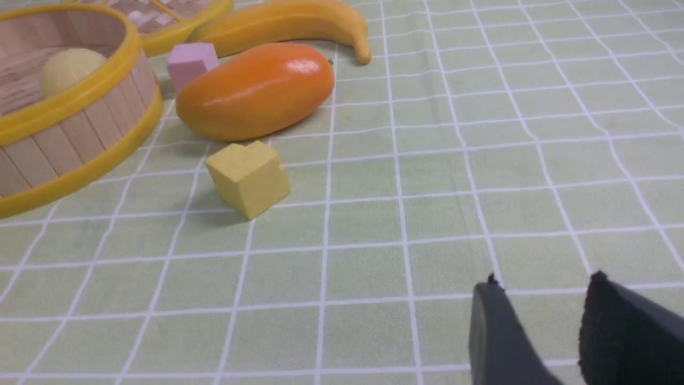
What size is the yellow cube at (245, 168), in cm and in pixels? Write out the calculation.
Actual size ≈ 5.0 cm
Opposite edges: (231, 143), (268, 208)
Size in pixels = √((268 − 231)² + (208 − 143)²) = 75 px
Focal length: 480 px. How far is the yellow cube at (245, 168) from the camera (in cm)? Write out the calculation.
Depth = focal length × actual size ÷ size in pixels = 480 × 5.0 ÷ 75 = 32.0 cm
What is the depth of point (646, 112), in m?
0.36
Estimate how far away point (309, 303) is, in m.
0.27
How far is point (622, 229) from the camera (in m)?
0.28
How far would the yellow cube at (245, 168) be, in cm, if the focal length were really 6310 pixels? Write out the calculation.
Depth = focal length × actual size ÷ size in pixels = 6310 × 5.0 ÷ 75 = 420.7 cm
